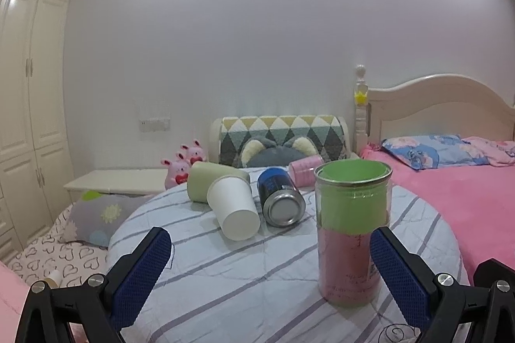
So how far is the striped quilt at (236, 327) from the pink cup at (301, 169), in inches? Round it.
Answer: Straight line: 14 in.
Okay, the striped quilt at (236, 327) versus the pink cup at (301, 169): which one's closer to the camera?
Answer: the striped quilt
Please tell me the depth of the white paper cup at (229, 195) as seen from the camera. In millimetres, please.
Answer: It's about 331 mm away.
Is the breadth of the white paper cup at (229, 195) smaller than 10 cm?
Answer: yes
